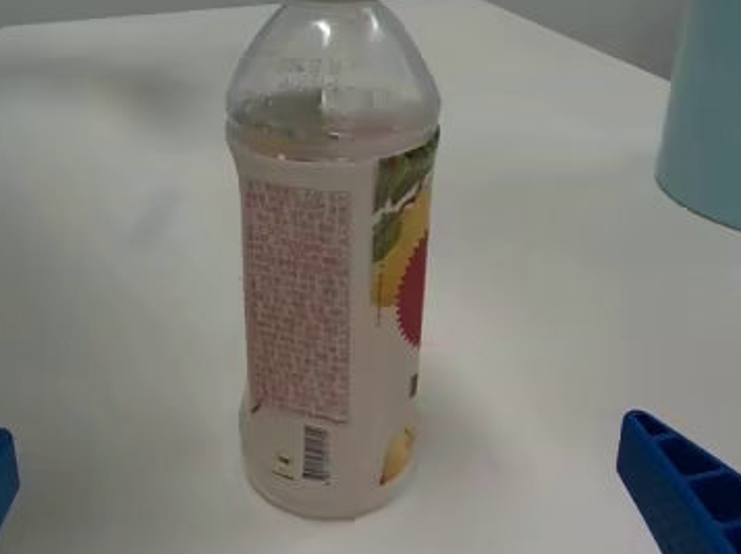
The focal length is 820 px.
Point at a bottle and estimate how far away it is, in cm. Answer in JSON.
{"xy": [333, 131], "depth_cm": 22.8}
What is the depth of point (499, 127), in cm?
64.2
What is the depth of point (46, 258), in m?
0.46
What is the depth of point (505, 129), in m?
0.64
